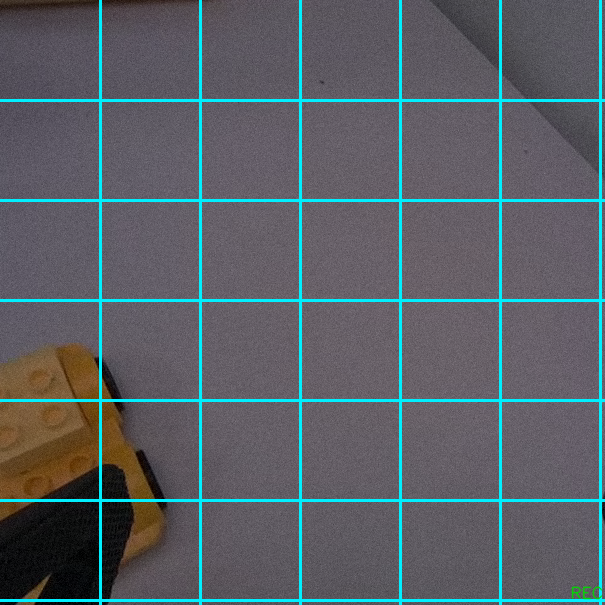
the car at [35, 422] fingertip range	15 cm
